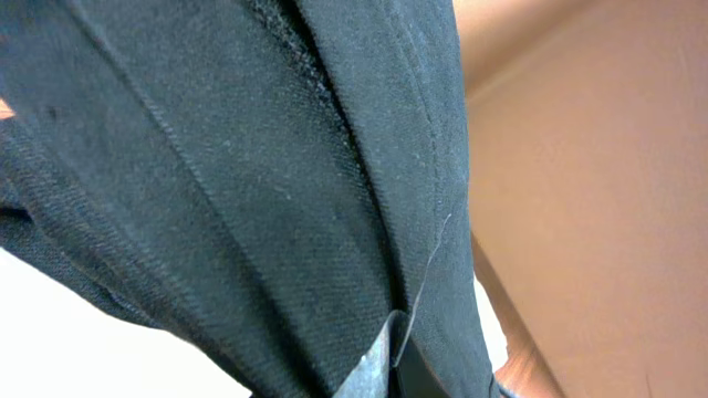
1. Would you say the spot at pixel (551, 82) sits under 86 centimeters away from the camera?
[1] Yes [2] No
[1] Yes
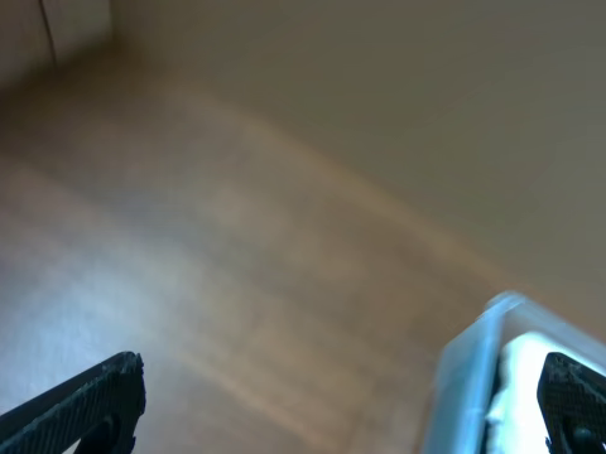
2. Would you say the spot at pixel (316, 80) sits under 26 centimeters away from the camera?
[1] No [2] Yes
[1] No
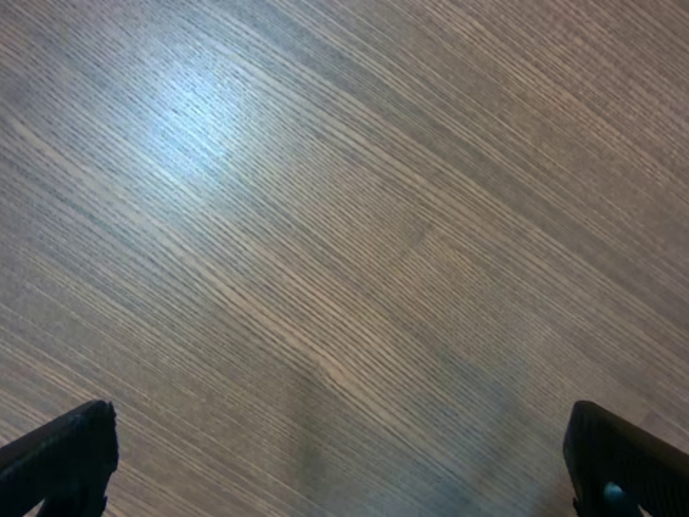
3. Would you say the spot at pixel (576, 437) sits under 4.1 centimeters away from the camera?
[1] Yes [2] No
[2] No
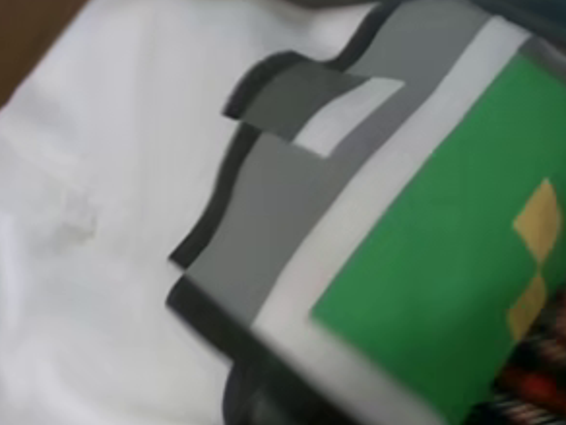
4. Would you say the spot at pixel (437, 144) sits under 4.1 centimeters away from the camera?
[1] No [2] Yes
[1] No
